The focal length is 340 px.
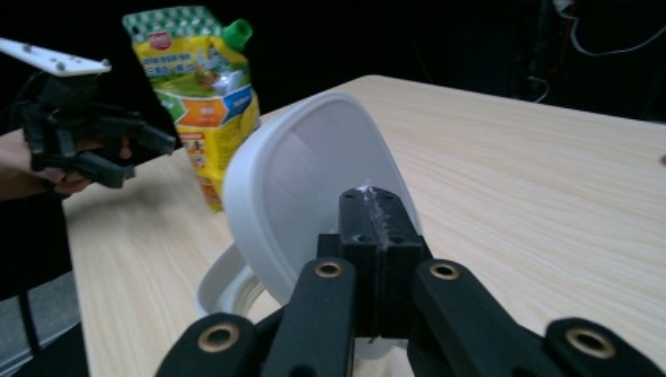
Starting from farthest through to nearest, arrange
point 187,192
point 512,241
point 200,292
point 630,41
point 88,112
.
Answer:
point 630,41
point 187,192
point 88,112
point 512,241
point 200,292

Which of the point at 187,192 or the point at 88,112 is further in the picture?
the point at 187,192

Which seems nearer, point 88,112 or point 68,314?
point 88,112

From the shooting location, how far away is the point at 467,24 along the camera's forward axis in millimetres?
1279

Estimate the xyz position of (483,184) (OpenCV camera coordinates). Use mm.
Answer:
(159, -5, 356)

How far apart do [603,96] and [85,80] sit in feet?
5.324

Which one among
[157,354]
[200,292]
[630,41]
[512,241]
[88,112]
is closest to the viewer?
[200,292]

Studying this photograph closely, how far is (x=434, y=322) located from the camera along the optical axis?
0.061m

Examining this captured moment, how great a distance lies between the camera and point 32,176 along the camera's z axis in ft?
1.243

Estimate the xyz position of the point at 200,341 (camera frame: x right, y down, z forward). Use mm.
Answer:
(-21, 24, 54)

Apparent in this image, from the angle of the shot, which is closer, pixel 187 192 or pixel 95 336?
pixel 95 336

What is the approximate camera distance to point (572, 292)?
9.33 inches

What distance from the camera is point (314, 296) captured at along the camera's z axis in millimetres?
63

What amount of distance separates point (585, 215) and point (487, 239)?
0.300 feet

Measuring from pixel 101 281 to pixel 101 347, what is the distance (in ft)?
0.267

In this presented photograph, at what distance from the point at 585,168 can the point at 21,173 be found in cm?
60.4

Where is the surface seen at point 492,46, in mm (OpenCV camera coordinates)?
(606, -538, 1275)

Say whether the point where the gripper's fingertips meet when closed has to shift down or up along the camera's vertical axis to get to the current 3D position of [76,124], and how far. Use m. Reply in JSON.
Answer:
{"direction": "up", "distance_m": 0.076}

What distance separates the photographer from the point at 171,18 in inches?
12.27

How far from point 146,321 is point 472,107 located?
500 mm

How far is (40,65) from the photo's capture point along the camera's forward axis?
0.315 meters

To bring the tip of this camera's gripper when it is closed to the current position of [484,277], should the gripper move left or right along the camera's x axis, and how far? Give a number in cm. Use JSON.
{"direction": "right", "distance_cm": 10.8}

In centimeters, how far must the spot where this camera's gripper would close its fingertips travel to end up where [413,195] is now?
25.8

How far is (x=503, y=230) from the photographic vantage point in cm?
29.7

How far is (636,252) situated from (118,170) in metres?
0.466

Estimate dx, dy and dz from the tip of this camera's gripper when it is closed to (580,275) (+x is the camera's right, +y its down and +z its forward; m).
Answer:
(0.174, 0.055, 0.136)

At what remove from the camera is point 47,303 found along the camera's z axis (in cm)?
124.4
